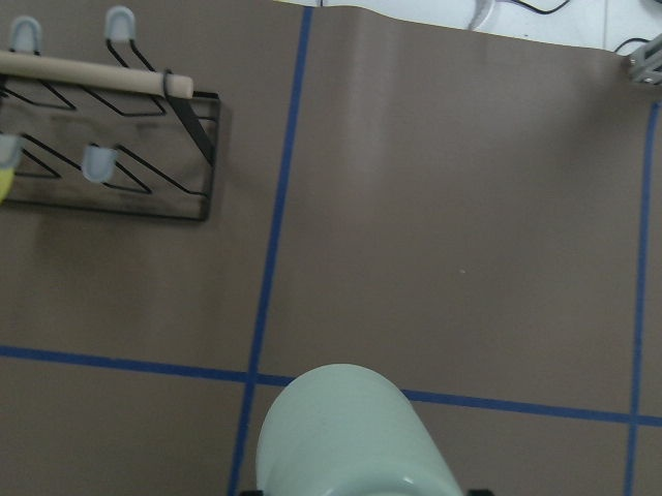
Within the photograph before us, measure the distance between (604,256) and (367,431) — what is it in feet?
1.61

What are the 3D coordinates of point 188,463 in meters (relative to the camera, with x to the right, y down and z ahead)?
(-0.136, 0.204, 0.458)

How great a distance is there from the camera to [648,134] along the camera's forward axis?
1.811 feet

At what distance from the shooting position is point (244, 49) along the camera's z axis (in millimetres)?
506

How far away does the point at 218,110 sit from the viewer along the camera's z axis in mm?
490

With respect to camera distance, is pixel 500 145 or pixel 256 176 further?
pixel 500 145

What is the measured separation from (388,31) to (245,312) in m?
0.34

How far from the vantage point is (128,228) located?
18.61 inches

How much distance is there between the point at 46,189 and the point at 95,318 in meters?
0.14

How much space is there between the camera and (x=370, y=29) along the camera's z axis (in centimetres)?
52.5

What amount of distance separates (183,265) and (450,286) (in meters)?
0.27

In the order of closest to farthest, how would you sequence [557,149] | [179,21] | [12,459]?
[12,459] < [179,21] < [557,149]

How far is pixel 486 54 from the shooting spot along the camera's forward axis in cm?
53.8

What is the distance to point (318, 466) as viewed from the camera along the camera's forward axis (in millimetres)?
124

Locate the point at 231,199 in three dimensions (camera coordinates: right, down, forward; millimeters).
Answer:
(-101, -51, 488)

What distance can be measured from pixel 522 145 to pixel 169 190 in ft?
1.25

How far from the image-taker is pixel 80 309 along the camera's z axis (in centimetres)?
46.0

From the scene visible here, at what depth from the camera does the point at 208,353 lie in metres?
0.47

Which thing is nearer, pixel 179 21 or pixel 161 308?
pixel 161 308

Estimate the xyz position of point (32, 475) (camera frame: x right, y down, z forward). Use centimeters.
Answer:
(-27.6, 20.9, 44.0)

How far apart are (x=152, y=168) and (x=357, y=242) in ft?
0.71

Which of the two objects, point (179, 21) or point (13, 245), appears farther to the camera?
point (179, 21)

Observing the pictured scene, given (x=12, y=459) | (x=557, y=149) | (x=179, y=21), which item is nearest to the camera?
(x=12, y=459)
